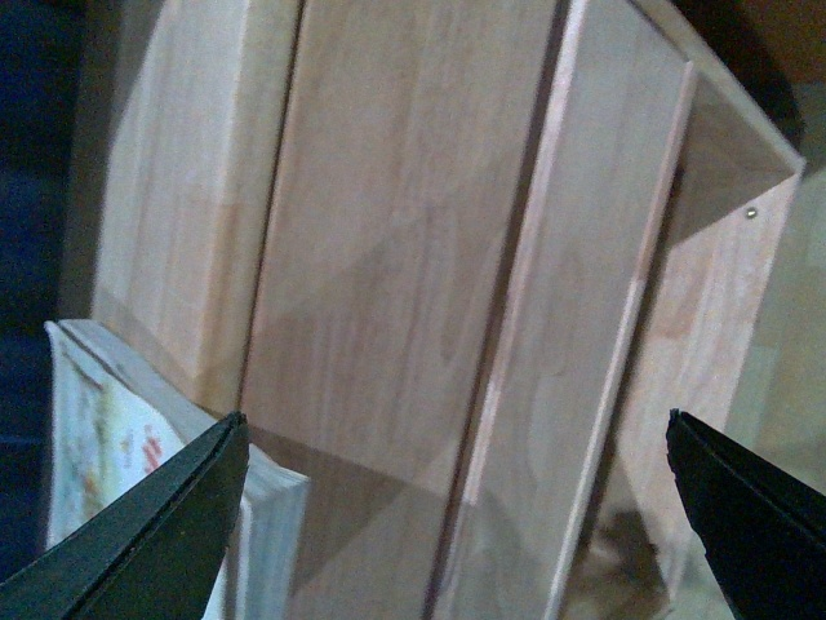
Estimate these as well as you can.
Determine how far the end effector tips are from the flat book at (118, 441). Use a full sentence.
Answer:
The gap from the gripper tips to the flat book at (118, 441) is around 14.8 cm.
